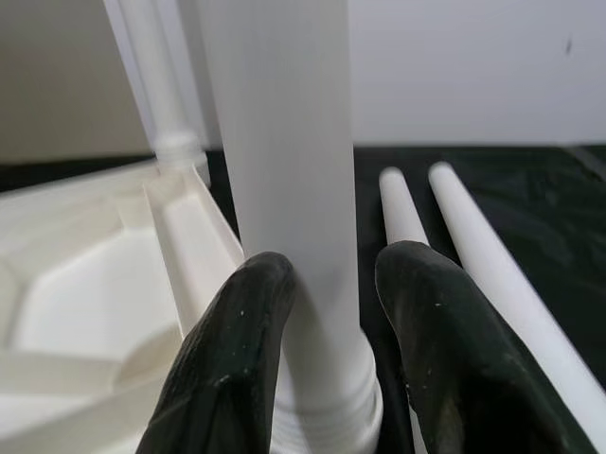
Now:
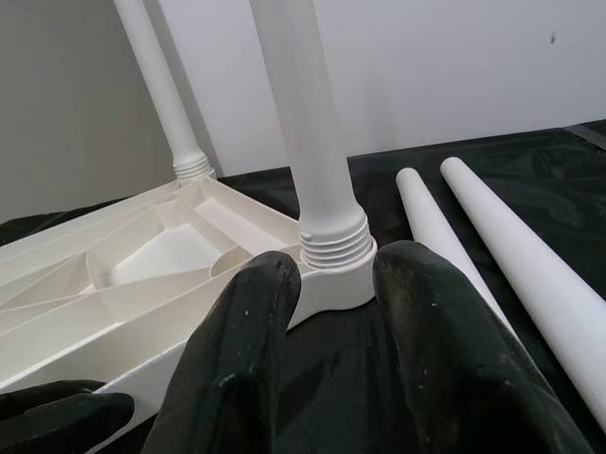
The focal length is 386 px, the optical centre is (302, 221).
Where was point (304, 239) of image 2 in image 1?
hidden
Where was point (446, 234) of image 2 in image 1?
hidden
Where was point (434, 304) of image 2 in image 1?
on the gripper
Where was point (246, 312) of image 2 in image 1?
on the gripper
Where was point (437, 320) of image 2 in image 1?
on the gripper
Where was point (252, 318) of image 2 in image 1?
on the gripper
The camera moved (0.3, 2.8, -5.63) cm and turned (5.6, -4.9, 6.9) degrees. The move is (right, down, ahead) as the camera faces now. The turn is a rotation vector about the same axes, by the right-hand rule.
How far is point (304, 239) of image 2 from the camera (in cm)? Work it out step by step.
Match in image 1: hidden, so can't triangulate
Depth by eye ≈ 24.3 cm
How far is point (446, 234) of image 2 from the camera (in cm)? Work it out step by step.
Match in image 1: hidden, so can't triangulate
Depth by eye ≈ 26.6 cm
